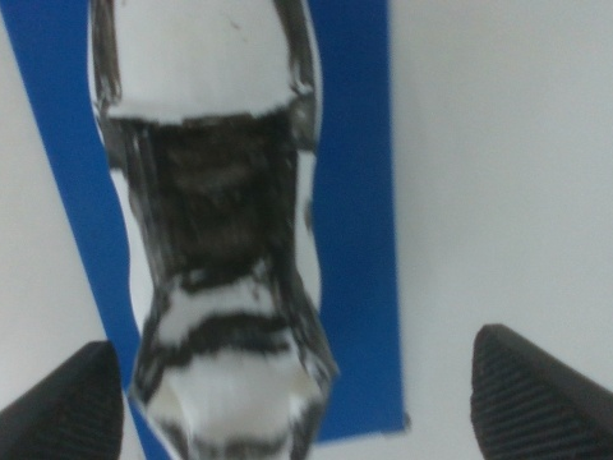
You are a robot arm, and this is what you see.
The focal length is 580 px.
The z-distance from the camera to the spot at x=340, y=178 is 17.0 cm.
The spot at x=491, y=68 and the spot at x=120, y=245 sit about 11.6 cm from each other.
Of the spot at x=129, y=187 and the spot at x=539, y=28, the one nearer the lens is the spot at x=129, y=187.
The spot at x=386, y=166 has a depth from the camera of 17.1 cm.
